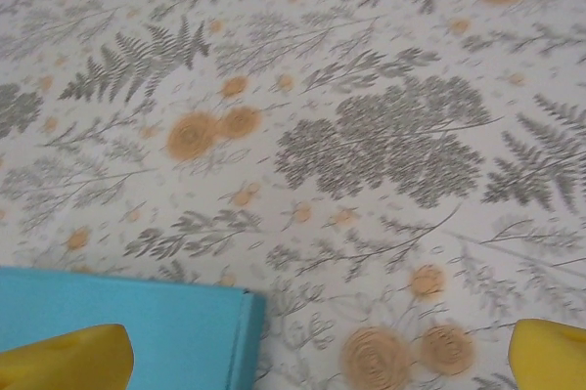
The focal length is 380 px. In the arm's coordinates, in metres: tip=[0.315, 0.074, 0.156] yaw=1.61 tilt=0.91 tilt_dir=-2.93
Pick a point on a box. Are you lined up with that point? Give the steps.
Box: pixel (194, 334)
Spot straight below the gripper: (372, 363)
Error right in the picture ~ -0.098 m
Error up in the picture ~ 0.017 m
Picture right, in the arm's axes = (cos(yaw), sin(yaw)) = (cos(1.61), sin(1.61)) = (-0.039, 0.999)
Picture up, in the arm's axes = (-sin(yaw), cos(yaw)) = (-0.999, -0.039)
Move = error right * picture right + error up * picture up = -0.098 * (-0.039, 0.999) + 0.017 * (-0.999, -0.039) = (-0.013, -0.099) m
New position = tip + move = (0.315, 0.074) + (-0.013, -0.099) = (0.302, -0.025) m
Distance to move = sqrt((-0.013)**2 + (-0.099)**2) = 0.100 m
Lined up (within 0.02 m)? 0.100 >= 0.02, so no
